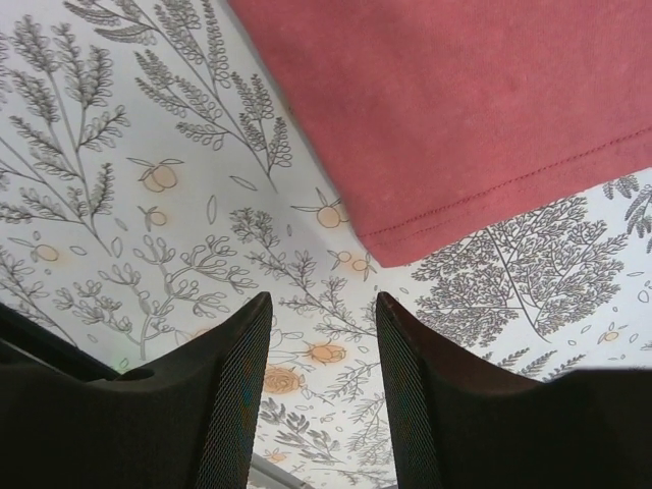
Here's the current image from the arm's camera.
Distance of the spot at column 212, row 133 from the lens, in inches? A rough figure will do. Approximately 6 inches.
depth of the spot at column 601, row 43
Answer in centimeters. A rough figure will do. Somewhere near 13 centimeters.
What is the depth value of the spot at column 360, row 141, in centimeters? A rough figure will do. 14 centimeters or so.
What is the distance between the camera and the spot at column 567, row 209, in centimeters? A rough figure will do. Maybe 17 centimeters.
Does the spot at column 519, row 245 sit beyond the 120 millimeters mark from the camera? yes
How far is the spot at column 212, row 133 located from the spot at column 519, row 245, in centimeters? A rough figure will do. About 14 centimeters.
